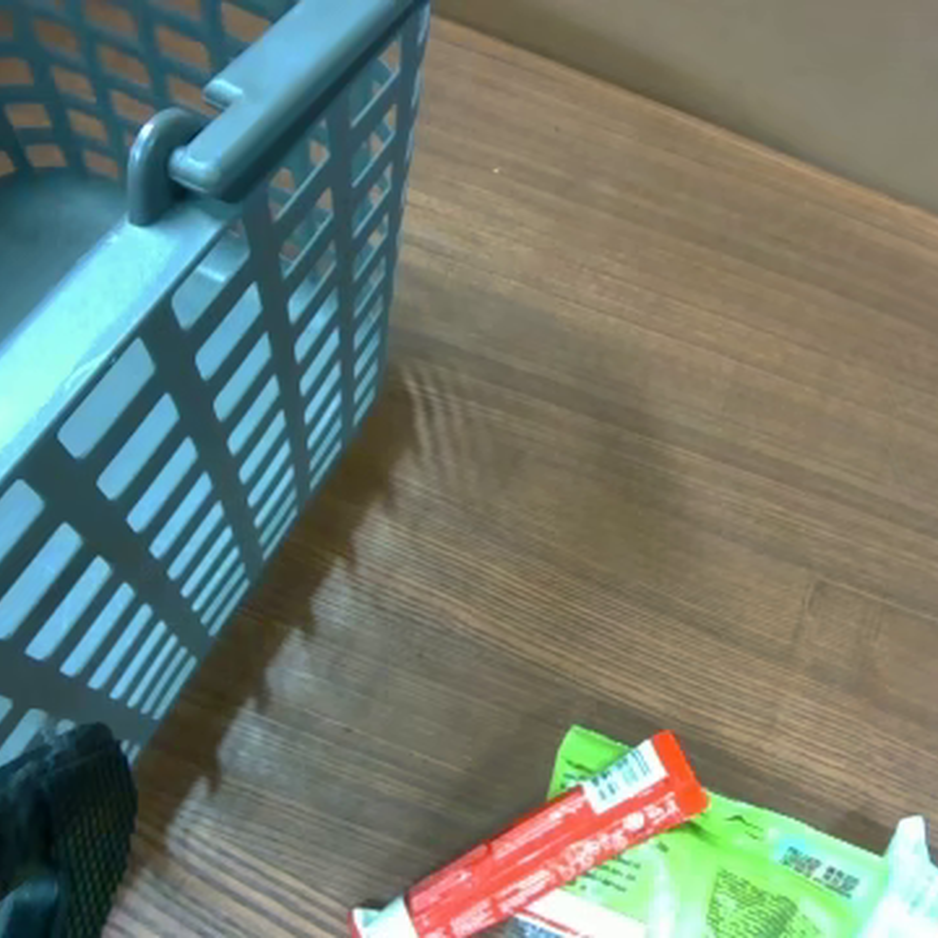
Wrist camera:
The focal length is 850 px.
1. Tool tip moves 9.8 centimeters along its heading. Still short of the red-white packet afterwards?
Yep.
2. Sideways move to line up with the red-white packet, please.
Right 3 centimeters.
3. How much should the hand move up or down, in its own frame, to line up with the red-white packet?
Down 19 centimeters.
